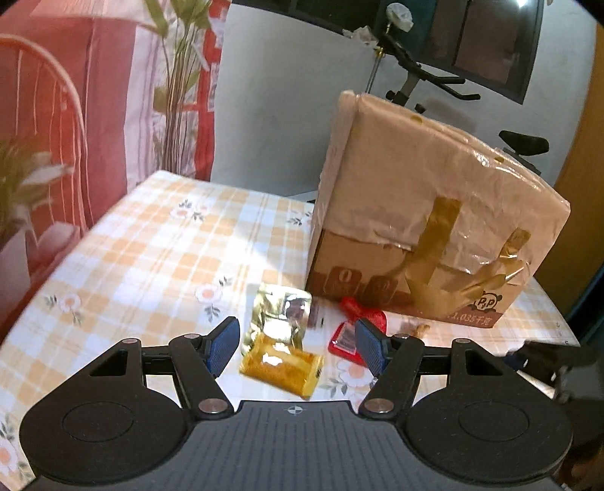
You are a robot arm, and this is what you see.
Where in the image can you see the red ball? No red ball visible.
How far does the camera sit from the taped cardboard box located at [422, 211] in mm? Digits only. 244
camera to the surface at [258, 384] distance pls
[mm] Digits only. 227
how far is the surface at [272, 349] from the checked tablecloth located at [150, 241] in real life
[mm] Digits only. 222
